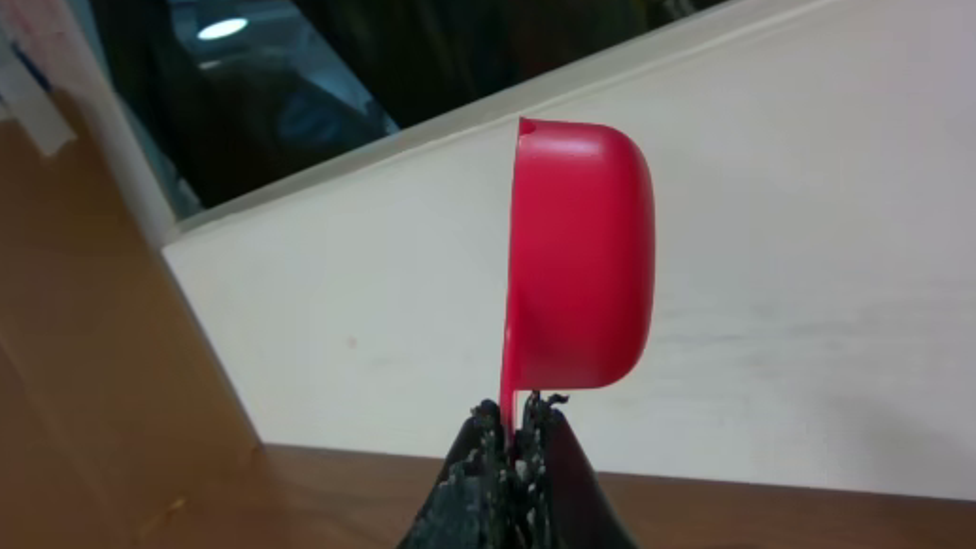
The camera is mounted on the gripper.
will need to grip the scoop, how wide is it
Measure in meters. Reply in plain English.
0.023 meters or so.
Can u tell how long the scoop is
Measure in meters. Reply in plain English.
Probably 0.044 meters.
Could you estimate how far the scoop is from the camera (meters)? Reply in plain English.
I'd say 0.095 meters.
